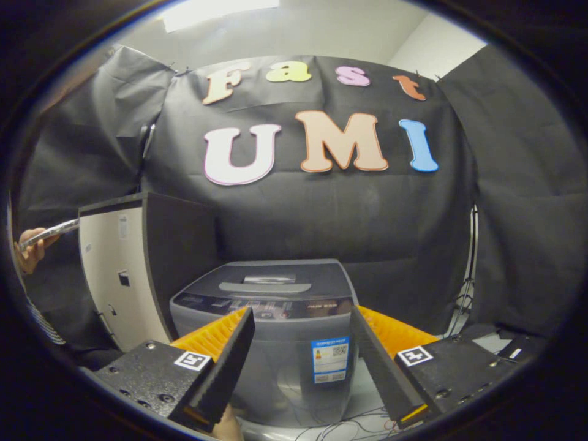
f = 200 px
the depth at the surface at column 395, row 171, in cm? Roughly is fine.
That's 44 cm.
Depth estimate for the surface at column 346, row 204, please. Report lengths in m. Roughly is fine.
The depth is 0.45 m.
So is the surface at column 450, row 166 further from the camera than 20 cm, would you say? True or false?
true
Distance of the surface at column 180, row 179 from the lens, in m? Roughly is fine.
Close to 0.45 m.
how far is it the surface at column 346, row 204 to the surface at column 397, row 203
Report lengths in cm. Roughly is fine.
It's about 13 cm.
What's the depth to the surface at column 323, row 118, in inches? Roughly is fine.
It's about 17 in away.
